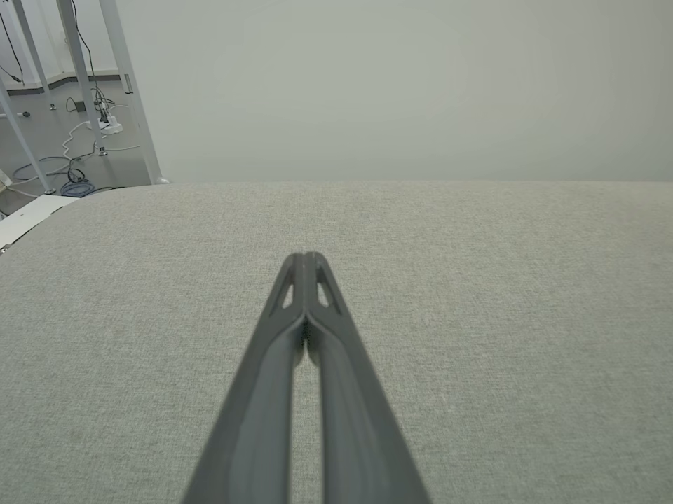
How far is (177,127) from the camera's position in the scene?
635 mm

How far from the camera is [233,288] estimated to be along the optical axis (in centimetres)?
28.4

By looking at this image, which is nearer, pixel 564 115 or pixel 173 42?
pixel 173 42

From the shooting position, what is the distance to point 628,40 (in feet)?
1.905

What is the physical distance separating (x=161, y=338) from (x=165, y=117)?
1.781ft

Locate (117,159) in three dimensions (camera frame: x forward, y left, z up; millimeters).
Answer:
(1396, 978, 414)

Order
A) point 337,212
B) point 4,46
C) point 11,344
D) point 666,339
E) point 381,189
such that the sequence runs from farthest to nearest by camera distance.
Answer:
point 4,46 → point 381,189 → point 337,212 → point 666,339 → point 11,344

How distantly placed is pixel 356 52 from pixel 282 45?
0.126 meters

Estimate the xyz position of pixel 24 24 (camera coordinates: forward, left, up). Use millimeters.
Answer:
(1732, 1892, 1394)

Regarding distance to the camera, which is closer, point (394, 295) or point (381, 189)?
point (394, 295)

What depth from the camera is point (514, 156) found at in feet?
2.304

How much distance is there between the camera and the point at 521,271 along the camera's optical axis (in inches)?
12.50

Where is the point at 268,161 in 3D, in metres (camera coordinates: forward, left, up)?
(0.689, 0.141, 0.188)

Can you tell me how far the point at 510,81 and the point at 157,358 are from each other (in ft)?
2.236

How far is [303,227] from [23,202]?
129.7cm

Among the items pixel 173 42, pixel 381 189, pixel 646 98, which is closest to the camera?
pixel 381 189

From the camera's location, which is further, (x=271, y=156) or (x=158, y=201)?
(x=271, y=156)

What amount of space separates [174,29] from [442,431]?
667 millimetres

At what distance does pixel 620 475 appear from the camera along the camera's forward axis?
20.1 centimetres

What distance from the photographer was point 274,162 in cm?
69.1

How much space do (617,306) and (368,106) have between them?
0.485 metres

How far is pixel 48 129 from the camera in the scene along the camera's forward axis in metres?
1.694

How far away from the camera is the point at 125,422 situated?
19.7 centimetres
